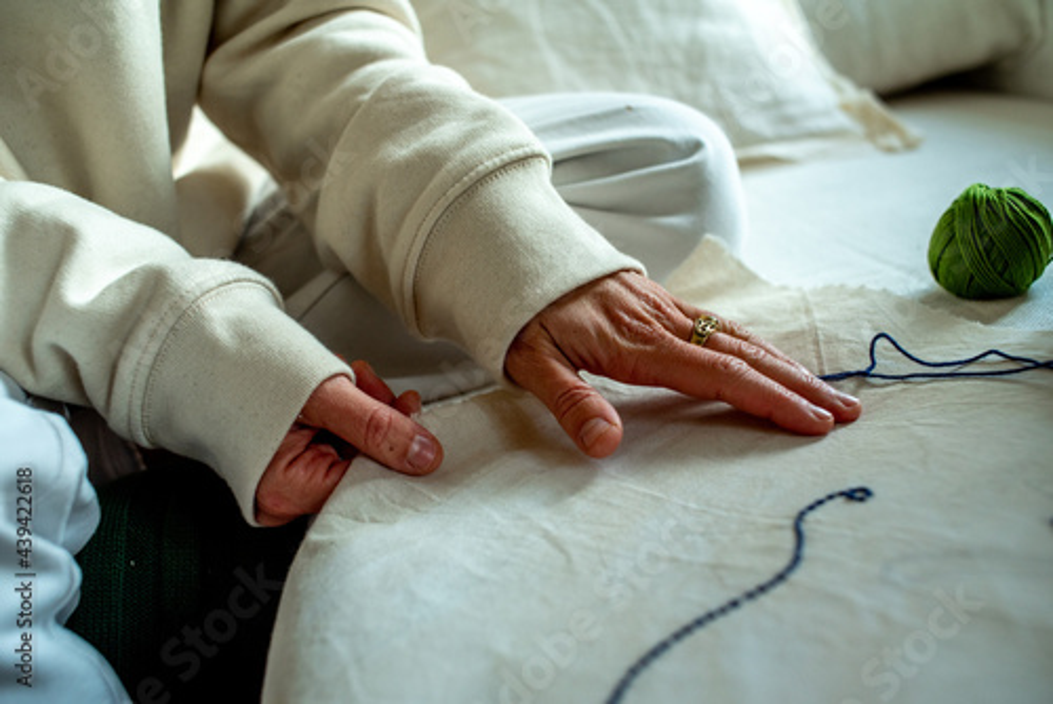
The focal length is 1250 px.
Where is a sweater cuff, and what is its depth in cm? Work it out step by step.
Location: (232, 384)
Edges: (196, 458), (272, 296)
Apparent span = √((272 - 196)² + (458 - 296)²) = 179 px
Actual span ≈ 8.8 cm
Distance = focal length · actual span / apparent span = 1250 · 8.8 / 179 = 61.5 cm
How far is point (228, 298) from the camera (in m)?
0.633
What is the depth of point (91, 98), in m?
0.717
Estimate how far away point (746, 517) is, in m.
0.538
